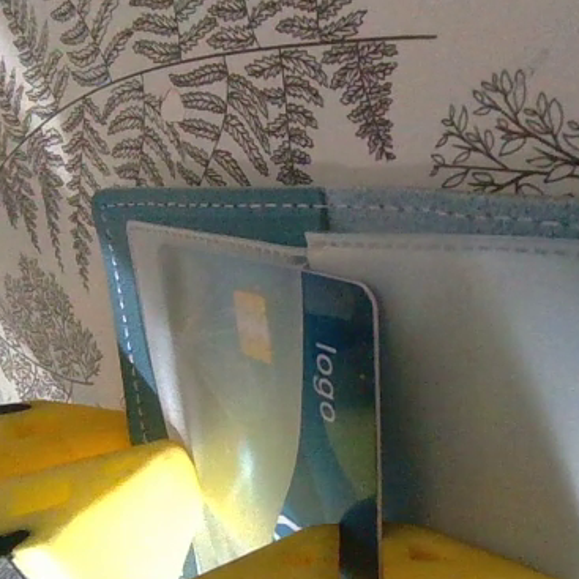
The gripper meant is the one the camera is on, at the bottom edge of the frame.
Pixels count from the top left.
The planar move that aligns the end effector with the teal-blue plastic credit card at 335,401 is 0.1 in to the left and 0.9 in up.
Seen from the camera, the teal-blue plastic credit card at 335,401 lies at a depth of 3.5 in.
